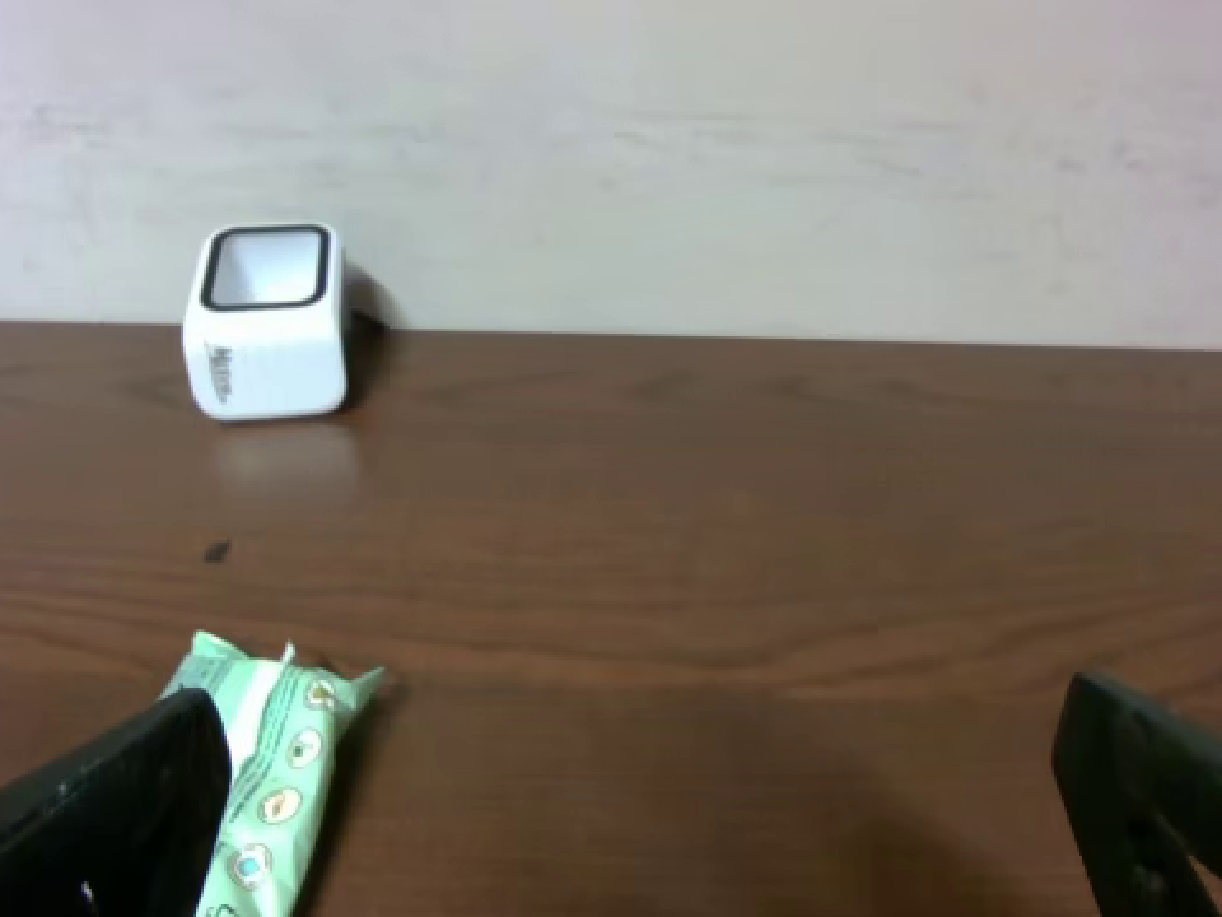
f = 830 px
The scanner near (x=271, y=324) stays where it is. Does the packet near (x=273, y=767) need to move up or down in the image to get there? Up
In this wrist-camera image, is the scanner near (x=271, y=324) farther from the camera than the packet near (x=273, y=767) or closer to it? Farther
Given a maximum jaw aperture of 30 mm, is the scanner near (x=271, y=324) too wide to be grasped between the jaws? Answer yes or no. Yes
Would moving the packet near (x=273, y=767) left or right bring it to the horizontal centre of the image? Right
